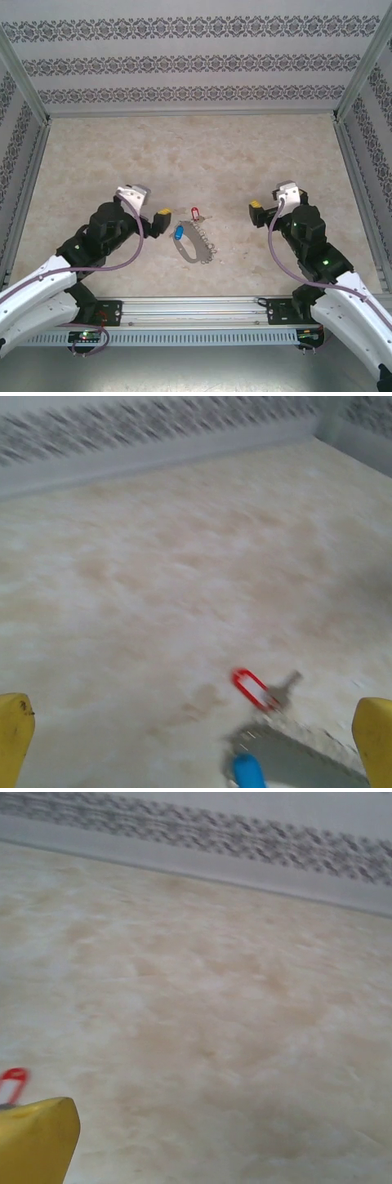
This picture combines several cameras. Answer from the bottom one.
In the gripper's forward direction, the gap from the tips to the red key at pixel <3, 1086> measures 150 mm.
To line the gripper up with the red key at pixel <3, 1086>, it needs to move 207 mm to the left.
